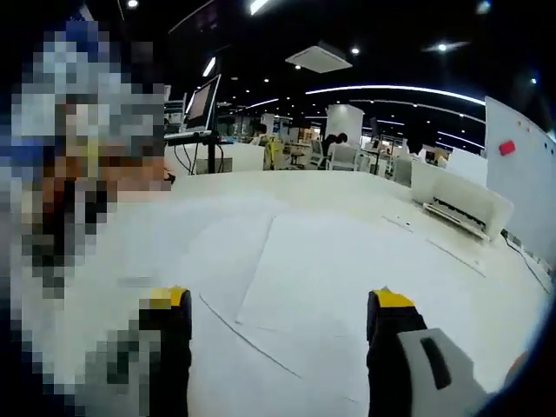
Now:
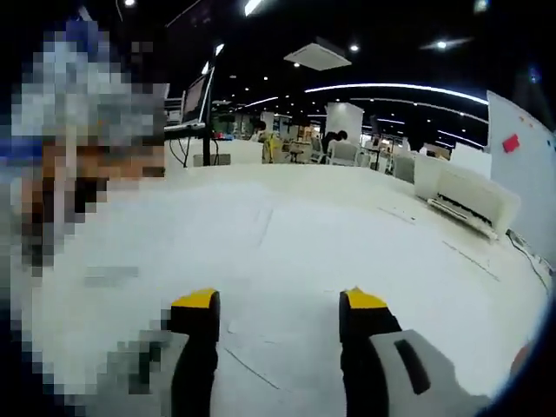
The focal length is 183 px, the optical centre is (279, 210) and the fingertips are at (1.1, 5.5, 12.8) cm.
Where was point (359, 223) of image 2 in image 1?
[359, 230]
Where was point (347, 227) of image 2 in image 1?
[348, 234]
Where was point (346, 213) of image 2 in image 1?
[347, 221]
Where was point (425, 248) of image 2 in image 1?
[417, 251]
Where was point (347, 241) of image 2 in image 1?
[349, 246]
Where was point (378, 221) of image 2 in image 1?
[376, 227]
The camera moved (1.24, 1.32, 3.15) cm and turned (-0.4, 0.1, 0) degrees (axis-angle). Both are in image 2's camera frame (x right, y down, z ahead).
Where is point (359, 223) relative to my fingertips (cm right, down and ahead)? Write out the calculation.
In image 1: (359, 230)
Lens distortion: small
With the camera's turn undone = (359, 230) rotated by (0.4, -0.1, 0) degrees = (359, 229)
Disparity in y = 229 - 223 = 6 px, too small to triangulate
Depth ≈ 25.5 cm
Right of the camera ≈ 12.0 cm
Down from the camera ≈ 1.9 cm
Offset = (right, down, depth) - fingertips = (12.0, 1.9, 25.5) - (1.1, 5.5, 12.8) = (10.9, -3.6, 12.7) cm
Would the fingertips close on that exact spot? no
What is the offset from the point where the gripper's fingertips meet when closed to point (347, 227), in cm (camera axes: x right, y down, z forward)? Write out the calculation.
In image 1: (348, 234)
Lens distortion: small
With the camera's turn undone = (348, 234) rotated by (0.4, -0.1, 0) degrees = (348, 233)
Disparity in y = 233 - 227 = 6 px, too small to triangulate
Depth ≈ 24.0 cm
Right of the camera ≈ 9.4 cm
Down from the camera ≈ 2.3 cm
Offset = (right, down, depth) - fingertips = (9.4, 2.3, 24.0) - (1.1, 5.5, 12.8) = (8.3, -3.2, 11.2) cm
Would the fingertips close on that exact spot? no
